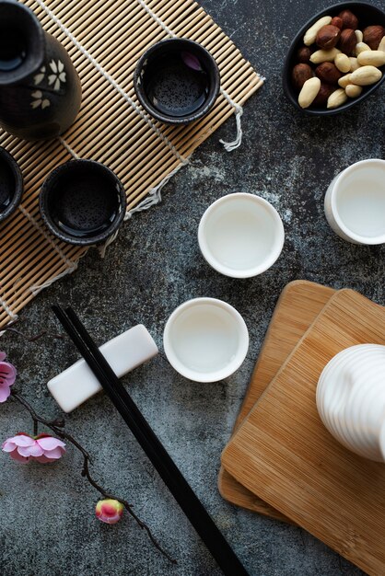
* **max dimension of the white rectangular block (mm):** 68
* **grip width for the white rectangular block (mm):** 21
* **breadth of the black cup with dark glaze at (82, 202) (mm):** 51
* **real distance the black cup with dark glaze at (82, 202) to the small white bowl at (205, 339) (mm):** 110
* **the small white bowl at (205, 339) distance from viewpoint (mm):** 529
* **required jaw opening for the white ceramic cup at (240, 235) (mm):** 50
